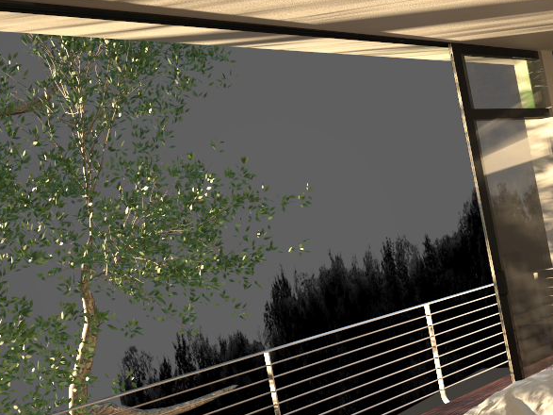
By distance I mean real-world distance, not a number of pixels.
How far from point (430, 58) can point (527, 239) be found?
5.36 feet

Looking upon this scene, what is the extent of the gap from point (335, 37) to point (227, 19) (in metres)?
0.87

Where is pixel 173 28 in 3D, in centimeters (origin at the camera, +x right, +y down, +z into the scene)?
(-50, -89, 423)

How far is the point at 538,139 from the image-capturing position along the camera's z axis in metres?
5.81

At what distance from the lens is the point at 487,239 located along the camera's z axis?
204 inches

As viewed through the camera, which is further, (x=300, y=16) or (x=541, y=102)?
(x=541, y=102)

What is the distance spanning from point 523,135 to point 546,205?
53cm

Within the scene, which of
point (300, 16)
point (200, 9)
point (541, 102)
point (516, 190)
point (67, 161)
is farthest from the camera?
point (67, 161)

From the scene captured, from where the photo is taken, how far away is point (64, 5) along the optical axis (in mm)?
3474

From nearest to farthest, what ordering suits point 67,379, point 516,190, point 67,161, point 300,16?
point 300,16 < point 516,190 < point 67,379 < point 67,161

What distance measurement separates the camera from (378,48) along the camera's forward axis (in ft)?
17.9

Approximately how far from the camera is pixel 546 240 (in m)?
5.67

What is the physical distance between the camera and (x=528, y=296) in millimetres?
5396

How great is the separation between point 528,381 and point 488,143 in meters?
2.21

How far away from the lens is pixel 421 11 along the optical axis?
404 cm

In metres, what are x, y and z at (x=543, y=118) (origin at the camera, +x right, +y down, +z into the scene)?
(1.93, -0.65, 5.90)

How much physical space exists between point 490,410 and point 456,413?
96.5 inches

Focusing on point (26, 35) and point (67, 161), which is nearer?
point (26, 35)

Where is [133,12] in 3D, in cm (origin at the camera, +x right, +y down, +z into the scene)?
(-61, -84, 369)

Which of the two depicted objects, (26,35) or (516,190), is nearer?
(516,190)

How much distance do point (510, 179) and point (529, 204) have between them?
0.87 feet

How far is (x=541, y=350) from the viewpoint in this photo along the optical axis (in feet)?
17.7

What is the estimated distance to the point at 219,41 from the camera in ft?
15.7
